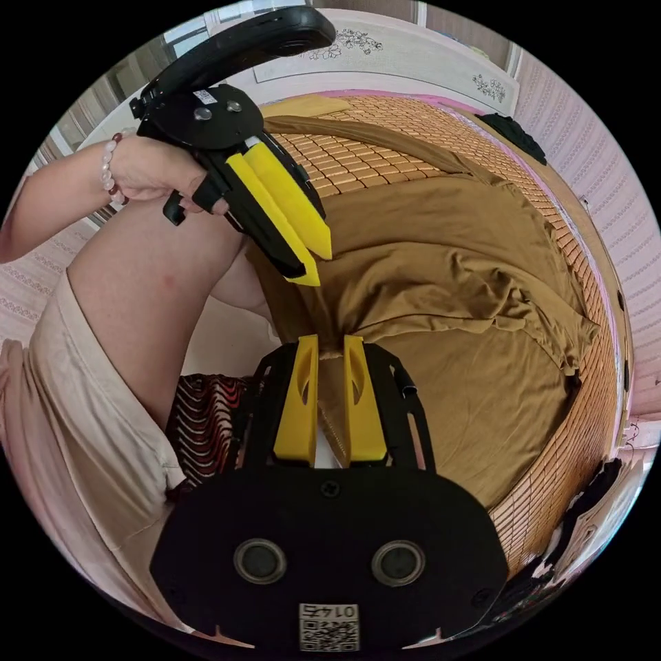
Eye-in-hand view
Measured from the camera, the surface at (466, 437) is 14.5 centimeters away.
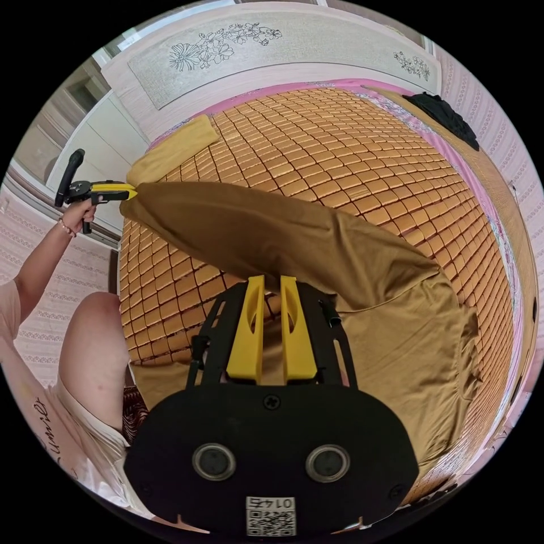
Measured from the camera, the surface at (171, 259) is 23.8 centimeters away.
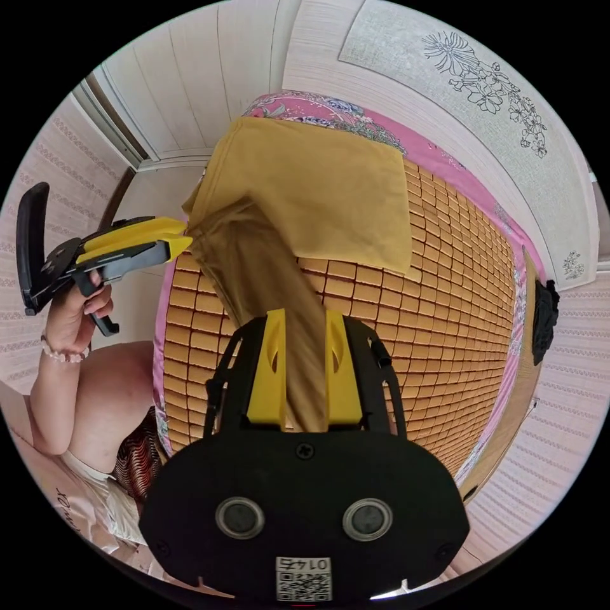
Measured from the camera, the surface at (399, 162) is 26.6 centimeters away.
